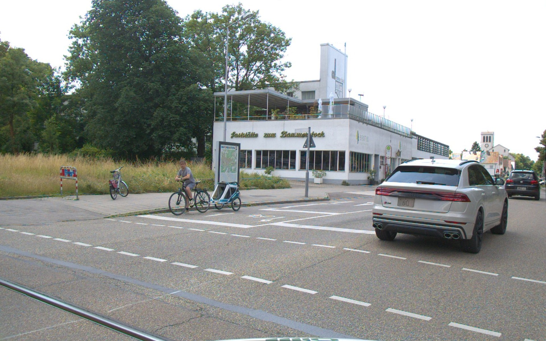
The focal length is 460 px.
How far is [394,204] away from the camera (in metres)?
8.38

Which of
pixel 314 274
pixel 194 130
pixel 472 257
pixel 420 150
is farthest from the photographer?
pixel 420 150

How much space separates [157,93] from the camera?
138 feet

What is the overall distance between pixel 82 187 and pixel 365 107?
107ft

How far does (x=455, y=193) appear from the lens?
7.97 m

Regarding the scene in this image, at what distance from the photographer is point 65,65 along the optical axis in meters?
67.0

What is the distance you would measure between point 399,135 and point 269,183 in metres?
25.1

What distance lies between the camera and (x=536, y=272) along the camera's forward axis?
23.5 feet

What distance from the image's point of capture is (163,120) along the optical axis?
1773 inches

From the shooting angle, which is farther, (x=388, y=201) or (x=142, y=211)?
(x=142, y=211)

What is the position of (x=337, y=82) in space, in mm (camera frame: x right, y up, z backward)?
(8706, 11801, -66590)

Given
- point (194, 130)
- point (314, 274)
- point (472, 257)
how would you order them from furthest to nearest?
point (194, 130) > point (472, 257) > point (314, 274)

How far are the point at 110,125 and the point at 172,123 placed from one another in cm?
815

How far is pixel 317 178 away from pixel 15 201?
23178 mm

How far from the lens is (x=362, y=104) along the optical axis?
4479 centimetres

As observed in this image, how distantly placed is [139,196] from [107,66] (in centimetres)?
2762

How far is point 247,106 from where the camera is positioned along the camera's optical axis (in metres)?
46.5

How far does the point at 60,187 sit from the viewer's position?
59.2ft

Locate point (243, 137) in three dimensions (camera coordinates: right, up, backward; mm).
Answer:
(-2940, 2478, -40058)

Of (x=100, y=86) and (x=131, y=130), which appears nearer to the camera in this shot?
(x=131, y=130)

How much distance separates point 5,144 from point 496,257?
6290 cm

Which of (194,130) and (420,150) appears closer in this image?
(194,130)

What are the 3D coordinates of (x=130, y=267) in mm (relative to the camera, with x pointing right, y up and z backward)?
(-2199, -1419, -6863)
